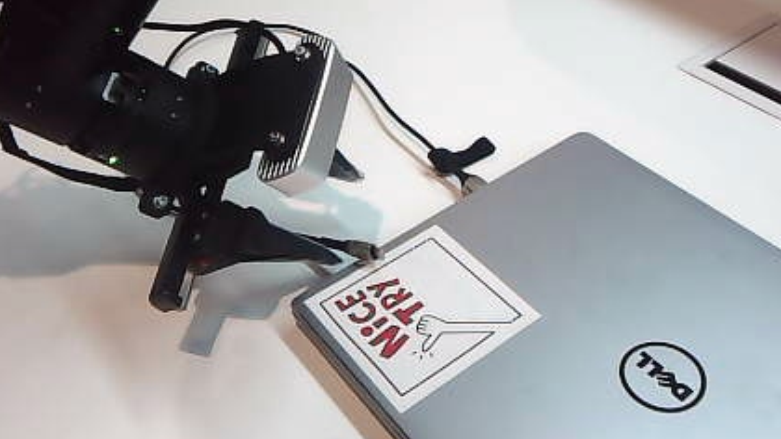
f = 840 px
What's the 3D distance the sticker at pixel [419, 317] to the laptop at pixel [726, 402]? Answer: 0.154m
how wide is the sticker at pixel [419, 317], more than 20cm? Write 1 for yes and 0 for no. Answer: 0
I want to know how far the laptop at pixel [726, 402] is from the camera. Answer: 0.394m
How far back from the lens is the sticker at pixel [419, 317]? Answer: 0.442m
